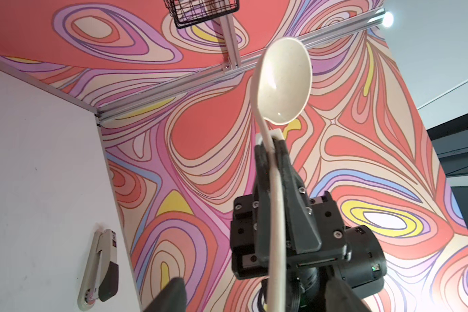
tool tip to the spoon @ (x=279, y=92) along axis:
199 millimetres.
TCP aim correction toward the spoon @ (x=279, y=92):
Right by 25 millimetres and up by 40 millimetres.
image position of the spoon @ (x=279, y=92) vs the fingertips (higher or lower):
Higher.
